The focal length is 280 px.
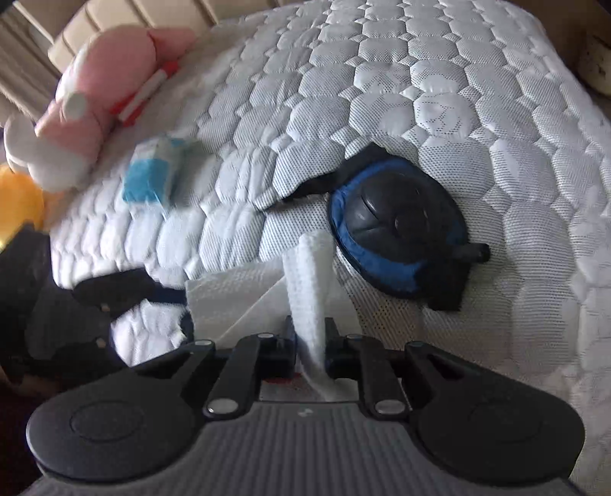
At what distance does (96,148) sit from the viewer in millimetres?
421

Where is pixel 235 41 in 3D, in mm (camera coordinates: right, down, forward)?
(-139, -431, 428)

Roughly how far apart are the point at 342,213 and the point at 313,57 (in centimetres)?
27.1

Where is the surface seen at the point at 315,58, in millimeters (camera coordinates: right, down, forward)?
(13, -284, 328)

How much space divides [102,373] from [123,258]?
0.742 feet

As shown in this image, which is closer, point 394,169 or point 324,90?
point 394,169

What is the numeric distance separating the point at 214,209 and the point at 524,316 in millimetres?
302

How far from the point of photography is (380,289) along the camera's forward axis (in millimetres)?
204

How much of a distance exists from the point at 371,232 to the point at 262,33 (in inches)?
18.71

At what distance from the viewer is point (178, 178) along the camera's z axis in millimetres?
326

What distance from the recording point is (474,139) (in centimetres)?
21.8

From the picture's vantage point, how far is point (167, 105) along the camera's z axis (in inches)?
16.28

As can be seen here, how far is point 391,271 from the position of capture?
19.7cm

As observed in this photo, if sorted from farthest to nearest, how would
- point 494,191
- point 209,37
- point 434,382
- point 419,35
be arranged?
point 209,37, point 419,35, point 494,191, point 434,382

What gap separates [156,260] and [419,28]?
48.8 centimetres

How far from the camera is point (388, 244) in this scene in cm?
19.5

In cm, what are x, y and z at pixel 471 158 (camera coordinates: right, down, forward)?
(14.8, -9.0, 21.3)

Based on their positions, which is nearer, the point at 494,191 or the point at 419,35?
the point at 494,191

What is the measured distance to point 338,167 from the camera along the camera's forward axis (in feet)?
0.797

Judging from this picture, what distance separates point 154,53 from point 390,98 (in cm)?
50.4

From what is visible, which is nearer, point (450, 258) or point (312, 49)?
point (450, 258)

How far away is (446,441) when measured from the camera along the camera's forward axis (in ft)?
0.140

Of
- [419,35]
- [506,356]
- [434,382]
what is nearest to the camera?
[434,382]
